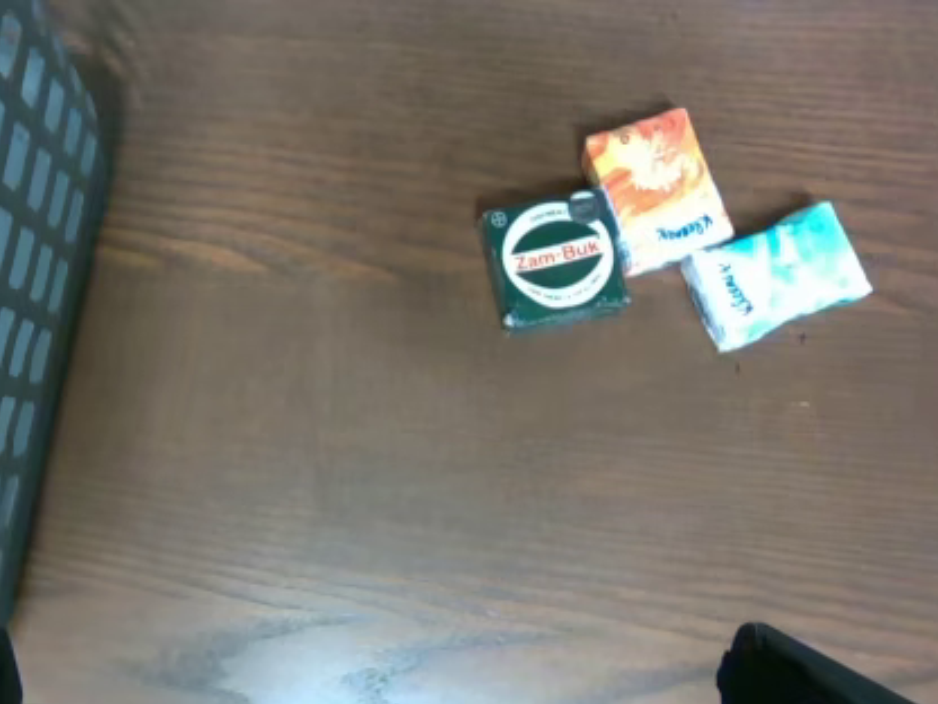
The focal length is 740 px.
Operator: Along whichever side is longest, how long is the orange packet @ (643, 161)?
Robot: around 0.074 m
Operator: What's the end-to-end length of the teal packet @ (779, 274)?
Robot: around 0.077 m
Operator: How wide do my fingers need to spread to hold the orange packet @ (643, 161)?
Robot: around 0.050 m
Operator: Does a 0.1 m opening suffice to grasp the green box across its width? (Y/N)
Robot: Y
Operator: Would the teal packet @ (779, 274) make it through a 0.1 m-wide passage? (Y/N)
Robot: Y
